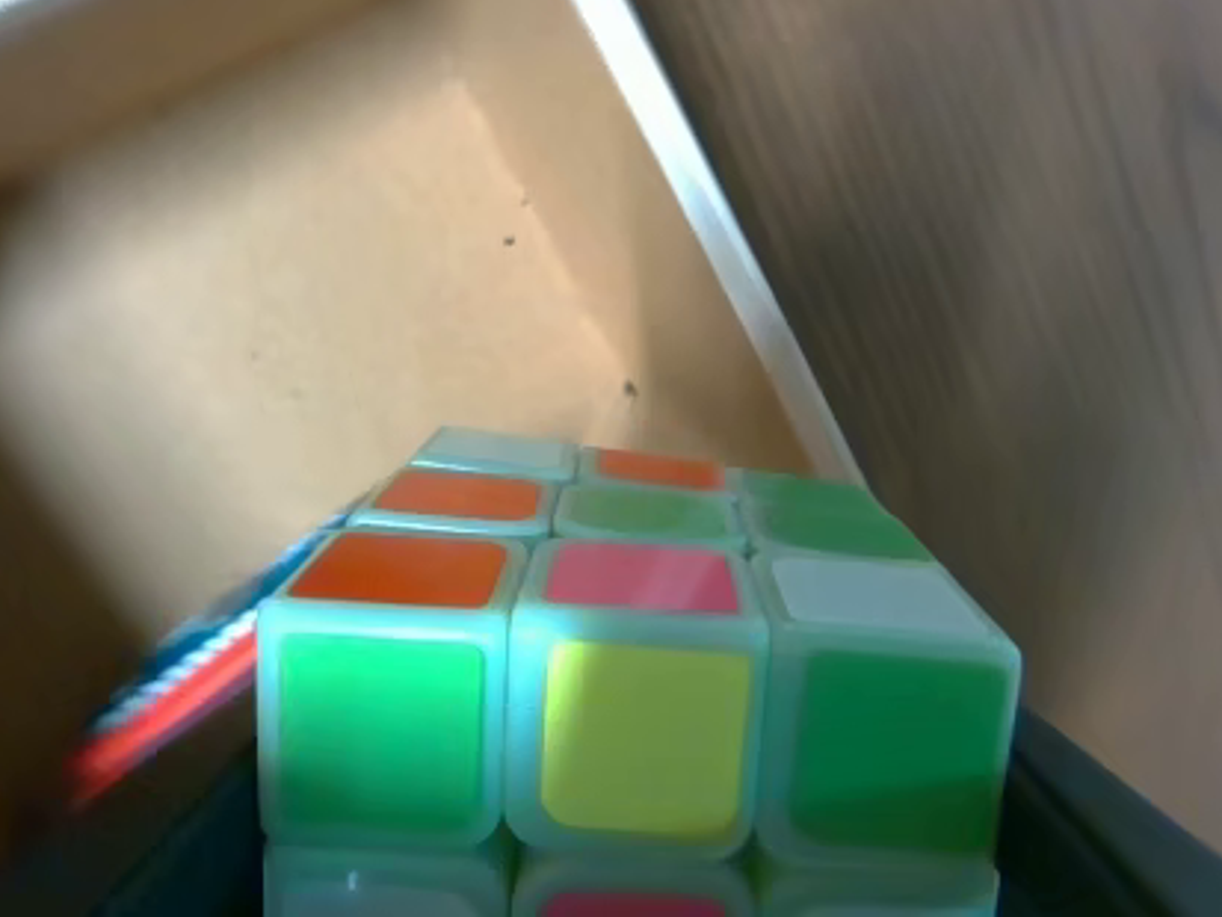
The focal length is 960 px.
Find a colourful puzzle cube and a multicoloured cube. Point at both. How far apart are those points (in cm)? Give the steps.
Colourful puzzle cube: pixel (640, 631), depth ≈ 6.7 cm
Multicoloured cube: pixel (889, 652), depth ≈ 6.8 cm
Offset in the image plane ≈ 1.8 cm
Depth offset = 6.8 - 6.7 = 0.1 cm
Distance = sqrt(offset in the image plane^2 + depth offset^2) = sqrt(1.8^2 + 0.1^2) = 1.8 cm
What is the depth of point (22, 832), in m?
0.226
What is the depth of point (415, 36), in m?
0.239
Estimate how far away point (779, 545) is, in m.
0.087
